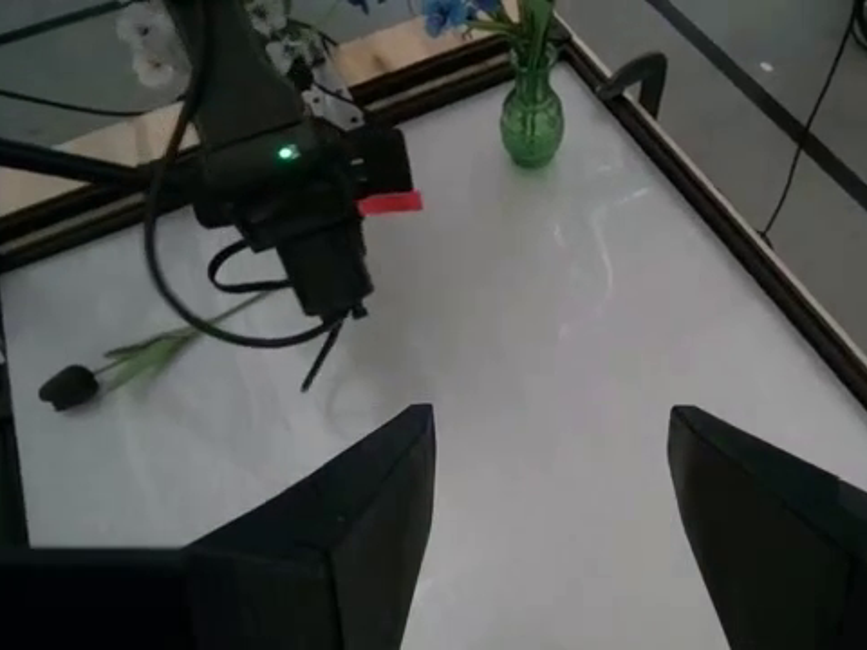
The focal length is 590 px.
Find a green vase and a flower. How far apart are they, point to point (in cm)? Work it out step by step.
Green vase: pixel (530, 114), depth: about 62.9 cm
Flower: pixel (69, 389), depth: about 54.6 cm
Gap across the image: about 52.0 cm
Depth gap = 62.9 - 54.6 = 8.3 cm
Straight-line distance = sqrt(gap across the image^2 + depth gap^2) = sqrt(52.0^2 + 8.3^2) = 52.7 cm
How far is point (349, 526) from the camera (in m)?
0.06
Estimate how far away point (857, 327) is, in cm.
150.6
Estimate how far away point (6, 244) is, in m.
0.66
